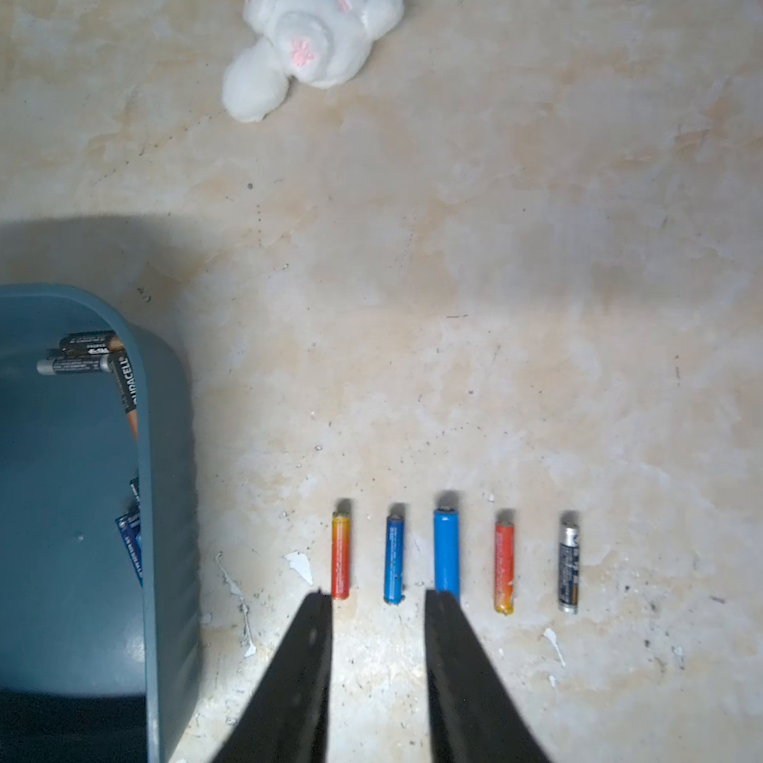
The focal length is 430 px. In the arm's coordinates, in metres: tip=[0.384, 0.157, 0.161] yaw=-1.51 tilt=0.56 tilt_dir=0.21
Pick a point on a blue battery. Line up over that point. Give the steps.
Blue battery: at (395, 528)
Going straight down, the gripper lands at: (383, 496)
Error right in the image ~ 0.007 m
Error up in the image ~ -0.014 m
Image right, in the arm's axes = (cos(yaw), sin(yaw)) = (cos(-1.51), sin(-1.51)) = (0.061, -0.998)
Image up, in the arm's axes = (-sin(yaw), cos(yaw)) = (0.998, 0.061)
Move = error right * image right + error up * image up = 0.007 * (0.061, -0.998) + (-0.014) * (0.998, 0.061) = (-0.014, -0.008) m
Goal = tip + move = (0.384, 0.157) + (-0.014, -0.008) = (0.370, 0.149) m
Distance to move = sqrt((-0.014)**2 + (-0.008)**2) = 0.016 m
Already lined up (within 0.02 m)? 0.016 < 0.02, so yes
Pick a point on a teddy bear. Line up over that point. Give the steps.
Teddy bear: at (315, 35)
Going straight down, the gripper lands at: (383, 496)
Error right in the image ~ -0.036 m
Error up in the image ~ 0.228 m
Image right, in the arm's axes = (cos(yaw), sin(yaw)) = (cos(-1.51), sin(-1.51)) = (0.061, -0.998)
Image up, in the arm's axes = (-sin(yaw), cos(yaw)) = (0.998, 0.061)
Move = error right * image right + error up * image up = -0.036 * (0.061, -0.998) + 0.228 * (0.998, 0.061) = (0.225, 0.050) m
Goal = tip + move = (0.384, 0.157) + (0.225, 0.050) = (0.609, 0.207) m
Distance to move = sqrt(0.225**2 + 0.050**2) = 0.230 m
Already lined up (within 0.02 m)? 0.230 >= 0.02, so no
